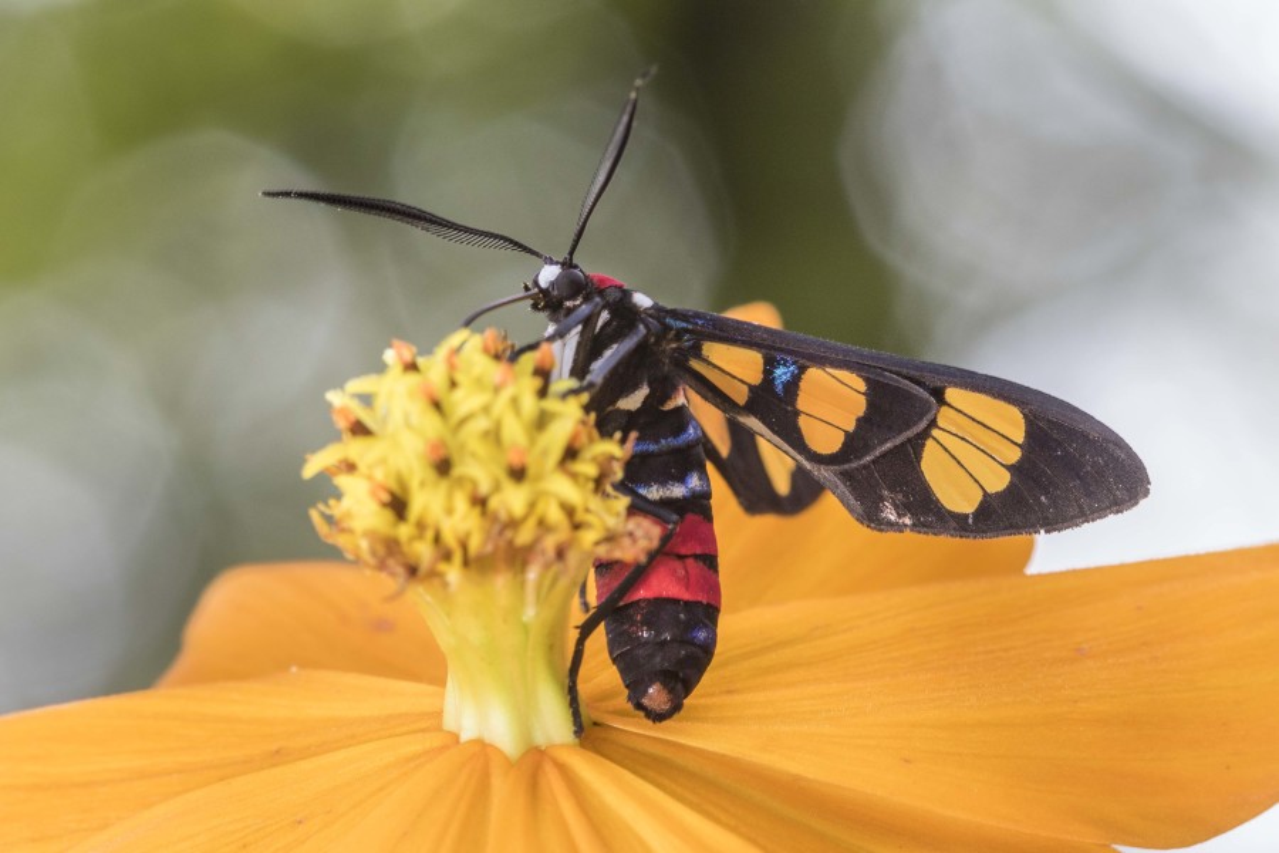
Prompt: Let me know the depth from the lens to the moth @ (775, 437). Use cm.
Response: approx. 8.5 cm

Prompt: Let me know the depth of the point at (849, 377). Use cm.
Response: approx. 8.2 cm

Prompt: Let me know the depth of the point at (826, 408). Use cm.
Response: approx. 8.3 cm

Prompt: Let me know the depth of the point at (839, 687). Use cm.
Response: approx. 8.5 cm

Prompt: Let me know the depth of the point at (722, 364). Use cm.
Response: approx. 8.4 cm

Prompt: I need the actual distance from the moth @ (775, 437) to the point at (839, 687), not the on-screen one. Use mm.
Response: approx. 11 mm

